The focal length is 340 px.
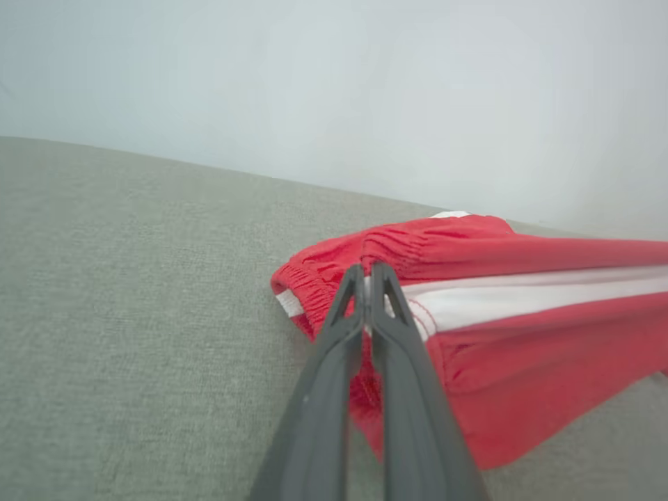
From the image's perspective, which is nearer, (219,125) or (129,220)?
(129,220)

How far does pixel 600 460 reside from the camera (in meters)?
0.184

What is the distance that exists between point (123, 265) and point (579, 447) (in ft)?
1.044

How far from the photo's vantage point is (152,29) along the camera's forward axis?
45.8 cm

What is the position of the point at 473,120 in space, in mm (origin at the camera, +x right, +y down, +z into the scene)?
(241, -226, 568)

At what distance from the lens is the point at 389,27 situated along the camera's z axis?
48.8cm

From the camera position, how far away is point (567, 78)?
54.6cm

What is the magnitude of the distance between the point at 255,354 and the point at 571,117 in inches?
27.06

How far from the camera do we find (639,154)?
0.630m

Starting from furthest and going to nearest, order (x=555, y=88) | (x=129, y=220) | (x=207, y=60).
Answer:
(x=555, y=88) > (x=207, y=60) > (x=129, y=220)

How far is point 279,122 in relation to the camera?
536 mm

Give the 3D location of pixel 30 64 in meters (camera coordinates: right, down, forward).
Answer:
(-0.399, -0.245, 0.456)

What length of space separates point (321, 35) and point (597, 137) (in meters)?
0.544

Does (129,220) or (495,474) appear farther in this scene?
(129,220)

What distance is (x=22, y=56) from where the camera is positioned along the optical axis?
45.0 cm

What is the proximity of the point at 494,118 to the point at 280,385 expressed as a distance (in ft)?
1.906

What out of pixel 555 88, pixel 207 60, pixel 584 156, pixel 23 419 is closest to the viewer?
pixel 23 419

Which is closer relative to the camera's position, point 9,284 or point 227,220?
point 9,284

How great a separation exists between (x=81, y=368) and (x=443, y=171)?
0.584 meters

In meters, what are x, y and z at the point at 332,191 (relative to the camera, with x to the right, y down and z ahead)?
(-0.001, -0.072, 0.418)

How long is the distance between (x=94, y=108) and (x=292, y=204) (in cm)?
35.9

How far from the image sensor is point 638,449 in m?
0.195

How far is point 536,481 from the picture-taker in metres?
0.169
